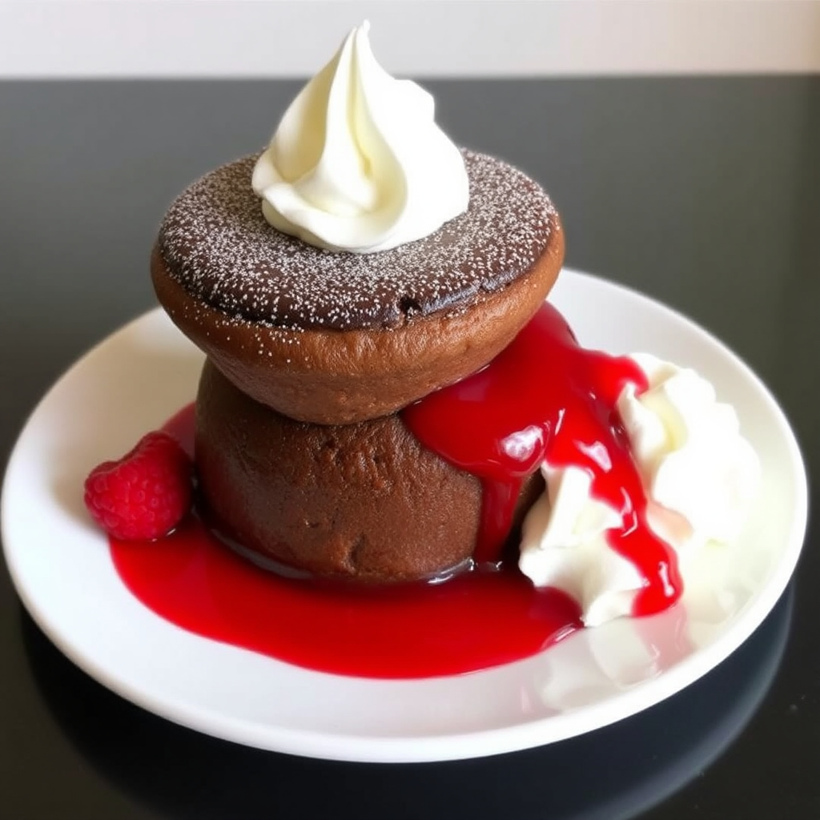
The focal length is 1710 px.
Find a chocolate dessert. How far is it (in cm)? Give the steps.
Position in the image: (351, 326)
Edge pixels: (331, 576), (364, 26)
Span in pixels = √((364 - 331)² + (576 - 26)²) = 551 px
True span ≈ 10.1 cm
Depth = focal length × true span / span in pixels = 1710 × 10.1 / 551 = 31.3 cm
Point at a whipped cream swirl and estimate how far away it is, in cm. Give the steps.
Position in the image: (674, 488)
Edge pixels: (553, 584), (728, 405)
Span in pixels = √((728 - 553)² + (584 - 405)²) = 250 px
True span ≈ 4.7 cm
Depth = focal length × true span / span in pixels = 1710 × 4.7 / 250 = 32.1 cm
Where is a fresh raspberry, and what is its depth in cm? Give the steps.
Position in the image: (142, 489)
Edge pixels: (99, 524), (186, 454)
Span in pixels = √((186 - 99)² + (524 - 454)²) = 112 px
True span ≈ 2.2 cm
Depth = focal length × true span / span in pixels = 1710 × 2.2 / 112 = 33.6 cm
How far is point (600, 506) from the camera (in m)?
0.316
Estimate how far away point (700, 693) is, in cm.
30.6
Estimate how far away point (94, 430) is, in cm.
35.8
